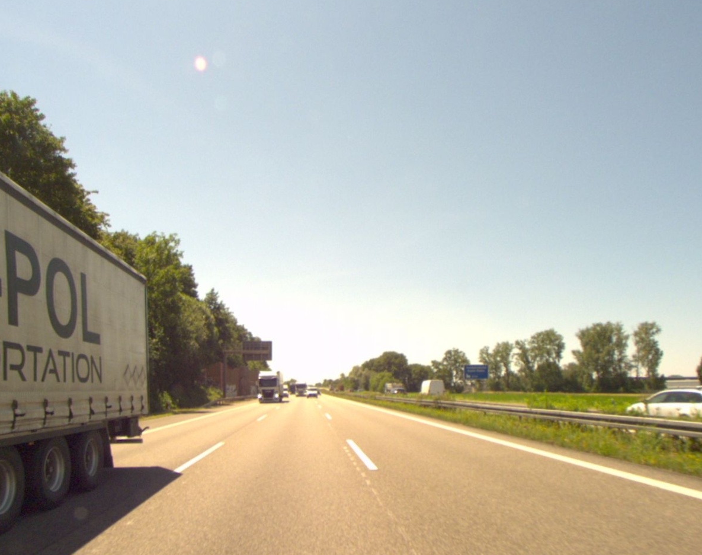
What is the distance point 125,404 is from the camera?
9.34 m

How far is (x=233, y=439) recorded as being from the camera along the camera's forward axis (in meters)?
17.1

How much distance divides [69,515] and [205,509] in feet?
6.14

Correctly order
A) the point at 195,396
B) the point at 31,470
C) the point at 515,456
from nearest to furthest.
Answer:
1. the point at 31,470
2. the point at 515,456
3. the point at 195,396

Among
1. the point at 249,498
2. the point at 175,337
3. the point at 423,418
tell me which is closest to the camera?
the point at 249,498

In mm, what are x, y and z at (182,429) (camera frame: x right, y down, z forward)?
(-7257, 6356, 21589)

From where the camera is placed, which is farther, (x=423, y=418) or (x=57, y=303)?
(x=423, y=418)

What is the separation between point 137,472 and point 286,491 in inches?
158

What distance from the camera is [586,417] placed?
51.6 feet

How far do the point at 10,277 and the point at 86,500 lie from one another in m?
3.77

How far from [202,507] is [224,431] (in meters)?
14.0

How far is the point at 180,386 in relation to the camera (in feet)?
188

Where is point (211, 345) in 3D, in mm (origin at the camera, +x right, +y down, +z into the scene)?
(-17021, 8040, 63177)

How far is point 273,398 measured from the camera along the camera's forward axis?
6378cm

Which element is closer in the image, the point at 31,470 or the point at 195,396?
the point at 31,470

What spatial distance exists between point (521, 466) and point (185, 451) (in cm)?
858

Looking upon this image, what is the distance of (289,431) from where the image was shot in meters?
19.7

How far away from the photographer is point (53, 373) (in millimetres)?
6582

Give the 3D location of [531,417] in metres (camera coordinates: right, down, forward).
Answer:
(6.05, 4.79, 18.55)

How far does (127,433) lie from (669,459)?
11257mm

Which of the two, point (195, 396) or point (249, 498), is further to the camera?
point (195, 396)

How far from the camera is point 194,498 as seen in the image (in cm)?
760

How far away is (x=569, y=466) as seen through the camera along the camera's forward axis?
10.5 m
